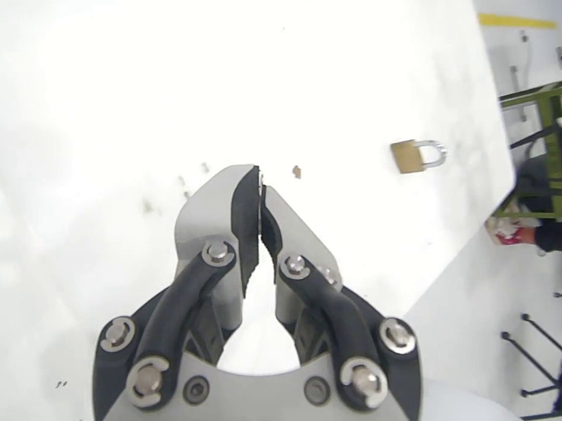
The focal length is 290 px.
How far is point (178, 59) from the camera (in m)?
0.234
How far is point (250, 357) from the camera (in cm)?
25.4
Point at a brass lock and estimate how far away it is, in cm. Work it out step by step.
Pixel: (406, 153)
Edge pixels: (417, 141), (422, 171)
Size in the image = √((422 - 417)² + (171 - 141)²) = 30 px
Physical size ≈ 4.0 cm
Distance from the camera = focal length × physical size / size in the image = 290 × 4.0 / 30 = 38.7 cm
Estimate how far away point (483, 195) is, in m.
0.526
